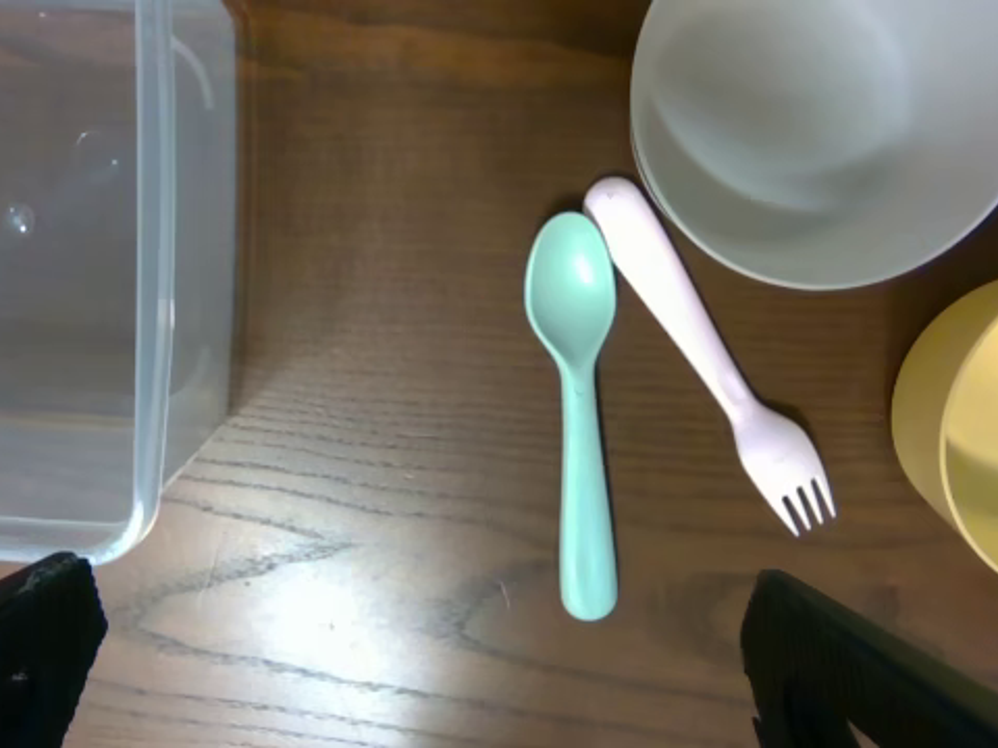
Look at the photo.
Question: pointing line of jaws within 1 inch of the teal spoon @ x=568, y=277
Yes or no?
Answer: No

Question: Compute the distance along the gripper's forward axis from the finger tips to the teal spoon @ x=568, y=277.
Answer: 171 millimetres more.

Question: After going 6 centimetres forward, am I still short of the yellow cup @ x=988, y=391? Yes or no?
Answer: Yes

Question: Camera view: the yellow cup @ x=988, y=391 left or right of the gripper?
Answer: Right, as far as I can tell.

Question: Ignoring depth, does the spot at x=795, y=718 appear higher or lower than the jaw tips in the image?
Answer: The spot at x=795, y=718 is lower in the image.

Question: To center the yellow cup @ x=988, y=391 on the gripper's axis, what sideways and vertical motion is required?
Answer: Move the gripper 214 millimetres right and 39 millimetres down.

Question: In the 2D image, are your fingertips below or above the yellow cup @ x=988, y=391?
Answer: The fingertips appear below the yellow cup @ x=988, y=391 in the 2D image.

